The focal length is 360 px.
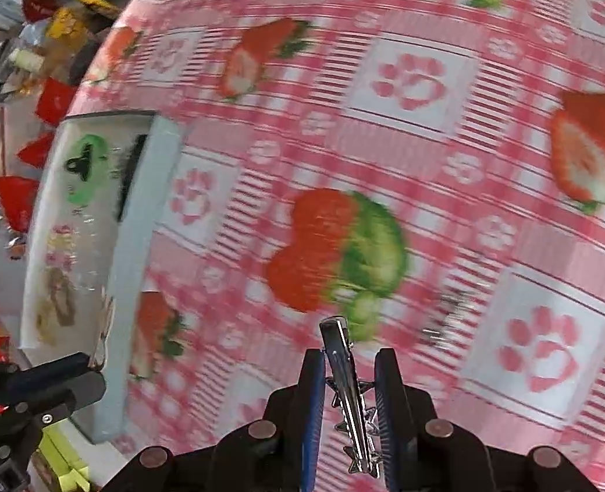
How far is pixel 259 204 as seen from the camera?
0.241 m

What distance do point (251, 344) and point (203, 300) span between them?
51mm

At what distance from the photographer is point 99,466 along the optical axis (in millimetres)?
288

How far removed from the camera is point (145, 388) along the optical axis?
0.894ft

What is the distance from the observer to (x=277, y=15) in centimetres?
26.6

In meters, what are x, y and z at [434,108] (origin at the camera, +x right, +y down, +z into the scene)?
(0.078, -0.085, 0.197)

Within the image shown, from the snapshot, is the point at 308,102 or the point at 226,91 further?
the point at 226,91

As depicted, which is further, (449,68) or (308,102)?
(308,102)

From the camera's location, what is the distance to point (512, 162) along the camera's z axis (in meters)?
0.173

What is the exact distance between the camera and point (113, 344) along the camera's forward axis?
0.263m

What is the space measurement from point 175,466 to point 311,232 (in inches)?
6.61

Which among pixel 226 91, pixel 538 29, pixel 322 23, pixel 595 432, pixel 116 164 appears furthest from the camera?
pixel 116 164

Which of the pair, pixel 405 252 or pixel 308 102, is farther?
pixel 308 102

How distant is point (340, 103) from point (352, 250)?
100mm

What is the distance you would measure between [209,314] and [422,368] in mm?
149

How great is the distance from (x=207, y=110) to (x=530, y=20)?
25.9 cm

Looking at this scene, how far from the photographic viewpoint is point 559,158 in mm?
160

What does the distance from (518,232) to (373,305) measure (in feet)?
0.300

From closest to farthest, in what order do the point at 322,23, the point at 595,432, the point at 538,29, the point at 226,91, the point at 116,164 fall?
the point at 595,432 < the point at 538,29 < the point at 322,23 < the point at 226,91 < the point at 116,164

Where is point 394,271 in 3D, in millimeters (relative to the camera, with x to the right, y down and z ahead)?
(51, 14, 194)

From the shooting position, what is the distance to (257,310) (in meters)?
0.230

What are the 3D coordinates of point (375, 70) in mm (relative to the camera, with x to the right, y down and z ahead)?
(46, -119, 218)

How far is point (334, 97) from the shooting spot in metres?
0.228
